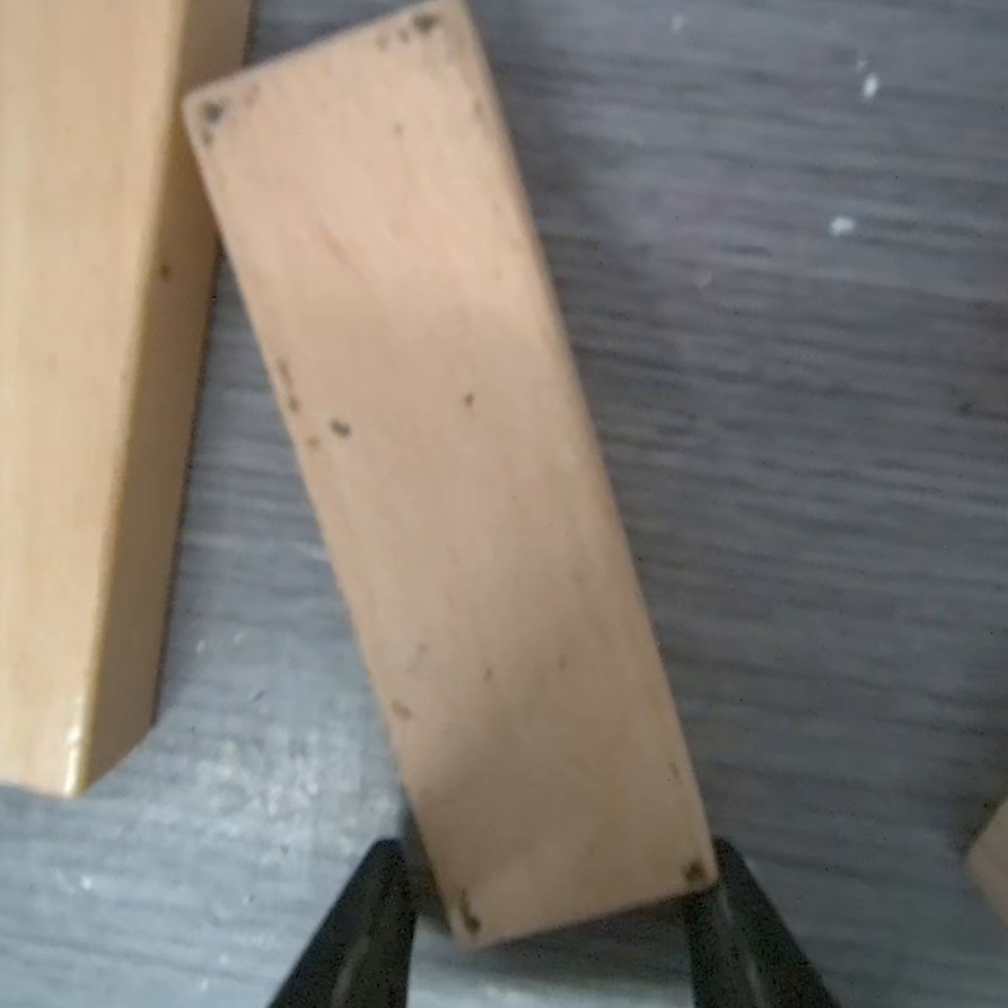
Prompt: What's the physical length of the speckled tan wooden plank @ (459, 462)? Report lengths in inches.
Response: 3.4

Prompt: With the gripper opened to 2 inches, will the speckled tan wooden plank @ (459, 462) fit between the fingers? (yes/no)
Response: yes

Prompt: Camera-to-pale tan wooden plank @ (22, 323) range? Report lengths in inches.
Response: 3.0

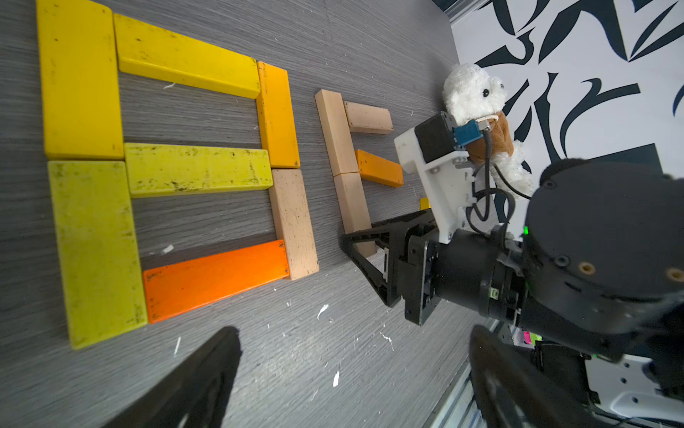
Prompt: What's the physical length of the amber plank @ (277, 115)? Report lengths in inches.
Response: 3.6

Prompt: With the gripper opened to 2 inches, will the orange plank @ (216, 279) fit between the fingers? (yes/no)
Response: yes

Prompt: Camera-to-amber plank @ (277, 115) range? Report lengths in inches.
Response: 8.5

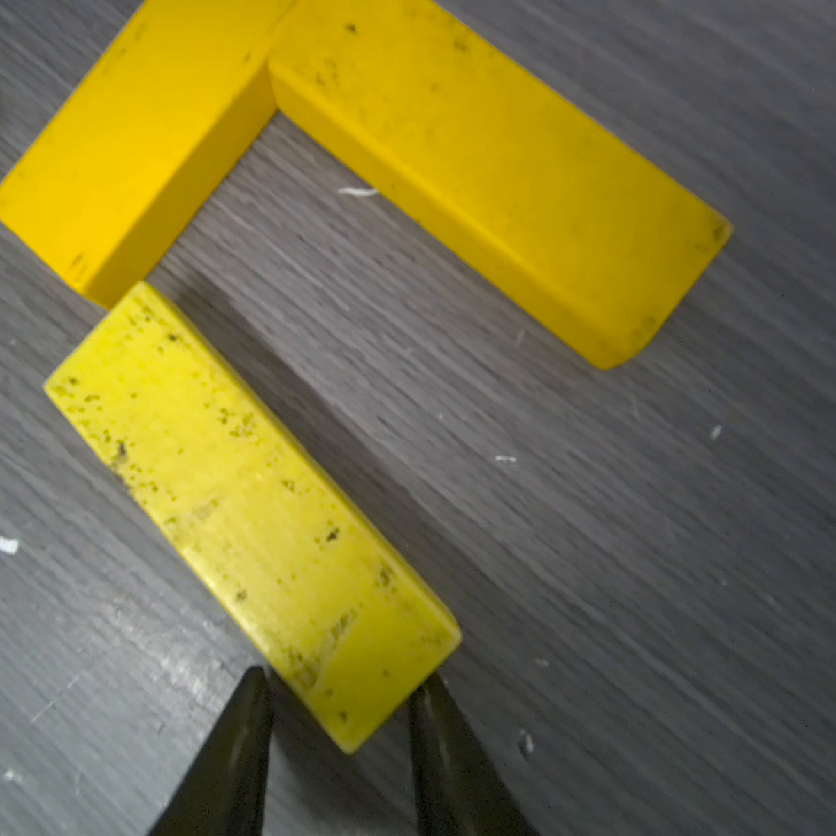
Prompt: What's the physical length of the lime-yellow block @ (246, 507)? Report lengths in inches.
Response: 3.4

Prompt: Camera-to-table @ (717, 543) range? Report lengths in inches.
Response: 3.7

